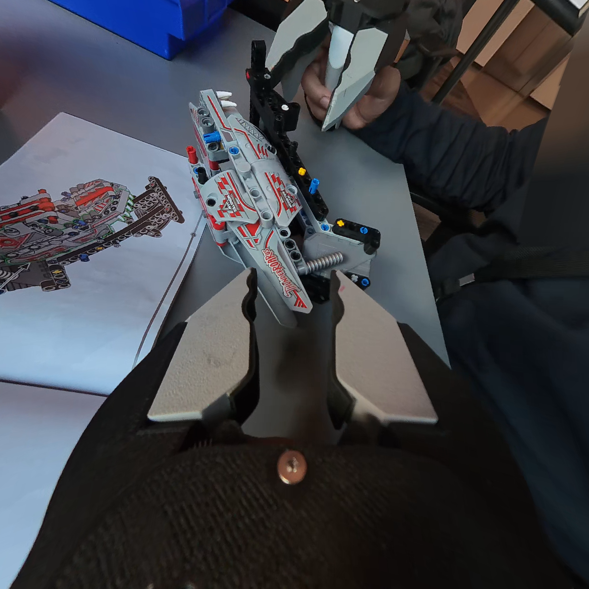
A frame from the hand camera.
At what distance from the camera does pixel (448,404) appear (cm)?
Pixel (448,404) sits about 6.6 cm away.
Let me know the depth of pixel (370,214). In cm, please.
27.3 cm, roughly.
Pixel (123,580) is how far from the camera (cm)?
3.7 cm or so.
